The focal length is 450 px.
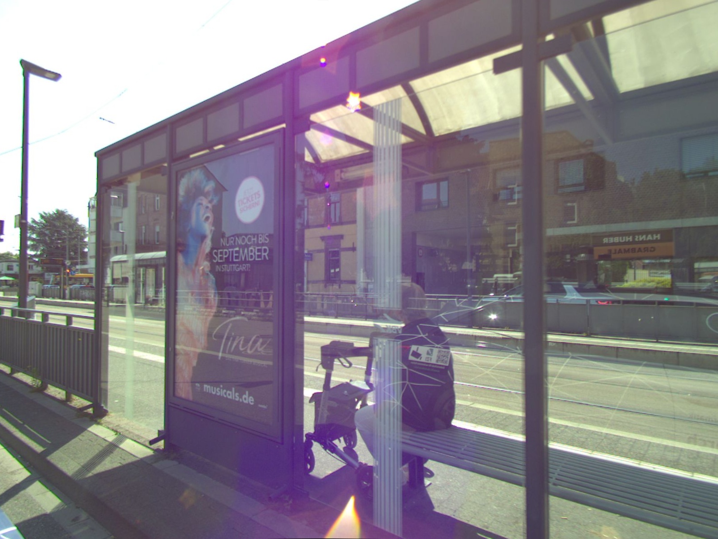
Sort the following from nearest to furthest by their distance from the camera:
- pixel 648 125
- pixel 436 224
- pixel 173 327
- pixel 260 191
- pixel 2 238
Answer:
pixel 436 224 < pixel 260 191 < pixel 648 125 < pixel 2 238 < pixel 173 327

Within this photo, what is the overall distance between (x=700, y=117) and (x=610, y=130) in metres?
0.48

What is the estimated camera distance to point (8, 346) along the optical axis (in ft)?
20.7

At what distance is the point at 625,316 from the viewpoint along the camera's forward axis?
37.5ft

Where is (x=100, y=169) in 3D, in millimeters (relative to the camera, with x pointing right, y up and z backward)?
(-2569, 963, -4258)

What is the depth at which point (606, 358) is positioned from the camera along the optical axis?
9633 mm

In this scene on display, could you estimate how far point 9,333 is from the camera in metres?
6.22

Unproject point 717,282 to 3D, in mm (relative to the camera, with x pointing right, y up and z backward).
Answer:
(13724, -486, -18329)

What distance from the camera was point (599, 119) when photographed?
3.32 metres

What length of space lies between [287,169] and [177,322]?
18197mm

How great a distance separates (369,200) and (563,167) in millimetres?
848

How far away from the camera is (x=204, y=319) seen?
18.6 metres

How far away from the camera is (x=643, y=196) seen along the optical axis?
19.5 m

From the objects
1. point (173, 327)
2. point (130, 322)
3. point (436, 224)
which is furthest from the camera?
point (130, 322)

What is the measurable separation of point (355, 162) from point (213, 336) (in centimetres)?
1230

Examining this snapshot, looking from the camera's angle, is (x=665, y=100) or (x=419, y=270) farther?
(x=665, y=100)

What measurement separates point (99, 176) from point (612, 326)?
11.6 meters

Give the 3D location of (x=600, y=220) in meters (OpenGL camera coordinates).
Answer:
(10.49, 2.10, -20.45)

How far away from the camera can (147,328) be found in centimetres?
1598

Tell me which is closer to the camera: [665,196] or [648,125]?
[648,125]

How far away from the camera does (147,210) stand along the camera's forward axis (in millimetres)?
46639

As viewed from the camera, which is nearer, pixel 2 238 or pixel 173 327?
pixel 2 238

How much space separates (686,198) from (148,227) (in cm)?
4519
